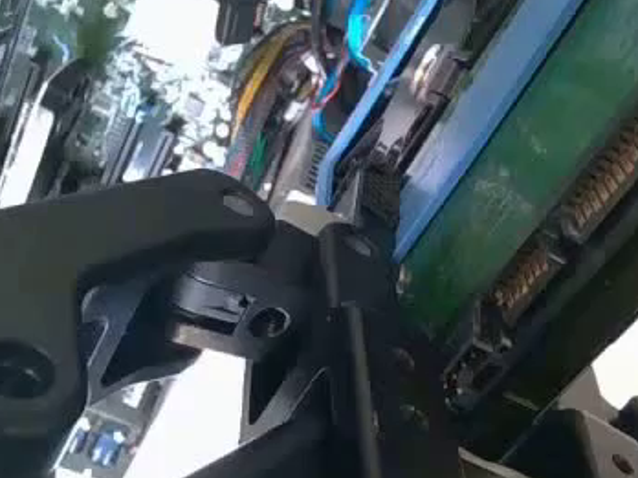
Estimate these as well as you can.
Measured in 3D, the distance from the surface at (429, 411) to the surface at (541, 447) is 2.7 cm.
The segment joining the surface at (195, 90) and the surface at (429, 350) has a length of 36.8 cm.
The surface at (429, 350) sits 9.4 cm from the camera.
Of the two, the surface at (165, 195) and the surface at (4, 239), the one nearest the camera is the surface at (4, 239).
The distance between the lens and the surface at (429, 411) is 8.3 cm.
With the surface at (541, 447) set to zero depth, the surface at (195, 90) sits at 33.8 cm.
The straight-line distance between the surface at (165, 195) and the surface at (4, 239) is 2.5 cm.
